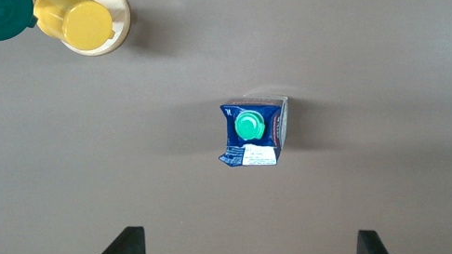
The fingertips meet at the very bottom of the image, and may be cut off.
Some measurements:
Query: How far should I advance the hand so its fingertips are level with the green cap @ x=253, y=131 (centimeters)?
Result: around 25 centimeters
